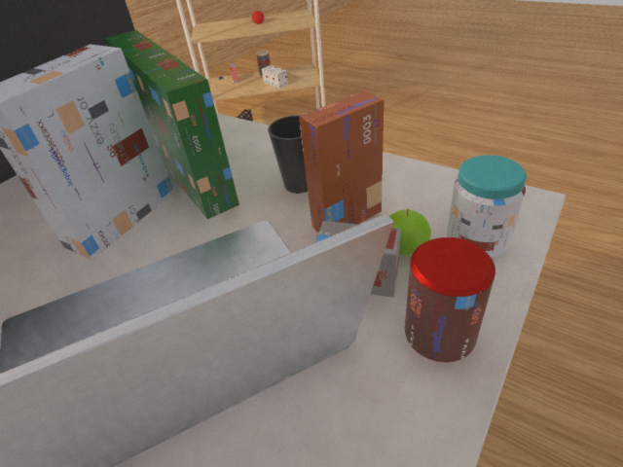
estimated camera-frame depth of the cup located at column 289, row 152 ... 61.9cm
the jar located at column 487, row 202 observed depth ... 48.0cm
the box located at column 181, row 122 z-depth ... 54.6cm
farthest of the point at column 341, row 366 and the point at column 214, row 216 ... The point at column 214, row 216
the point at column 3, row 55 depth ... 73.2cm
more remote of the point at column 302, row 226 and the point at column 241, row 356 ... The point at column 302, row 226
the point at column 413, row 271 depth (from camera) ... 39.1cm
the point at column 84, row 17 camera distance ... 82.3cm
